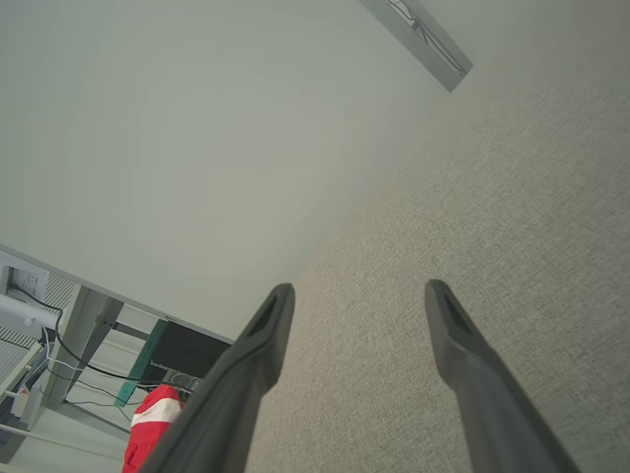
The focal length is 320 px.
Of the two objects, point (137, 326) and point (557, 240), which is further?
point (137, 326)

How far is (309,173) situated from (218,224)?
27.0 centimetres

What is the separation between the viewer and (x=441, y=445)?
16.4 centimetres

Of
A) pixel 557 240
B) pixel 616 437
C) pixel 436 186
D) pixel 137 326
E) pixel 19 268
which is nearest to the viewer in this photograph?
pixel 616 437

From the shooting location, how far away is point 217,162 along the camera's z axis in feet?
2.549

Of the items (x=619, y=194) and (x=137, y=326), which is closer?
(x=619, y=194)

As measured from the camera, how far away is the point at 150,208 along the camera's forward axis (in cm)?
84.3

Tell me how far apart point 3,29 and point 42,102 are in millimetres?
130

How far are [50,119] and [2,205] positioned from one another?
0.911ft

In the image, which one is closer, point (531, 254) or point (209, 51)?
point (531, 254)

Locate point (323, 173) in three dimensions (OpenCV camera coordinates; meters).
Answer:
(0.022, -0.147, 0.777)

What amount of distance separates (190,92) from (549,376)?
76.1cm

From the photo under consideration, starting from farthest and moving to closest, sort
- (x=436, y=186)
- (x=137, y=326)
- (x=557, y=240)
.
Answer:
(x=137, y=326), (x=436, y=186), (x=557, y=240)

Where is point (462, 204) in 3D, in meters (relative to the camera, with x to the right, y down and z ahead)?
(0.118, -0.026, 0.248)

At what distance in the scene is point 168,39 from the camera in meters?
0.661

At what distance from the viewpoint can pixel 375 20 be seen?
62.6 centimetres

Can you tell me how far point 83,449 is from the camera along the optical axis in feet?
7.117

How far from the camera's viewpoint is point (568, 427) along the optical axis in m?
0.121

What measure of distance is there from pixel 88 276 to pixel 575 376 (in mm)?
1110

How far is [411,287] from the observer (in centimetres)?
24.7

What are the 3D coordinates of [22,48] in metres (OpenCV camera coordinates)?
(-0.539, -0.347, 0.666)

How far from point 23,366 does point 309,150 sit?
8.681 feet

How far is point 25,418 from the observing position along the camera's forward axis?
4.614 feet
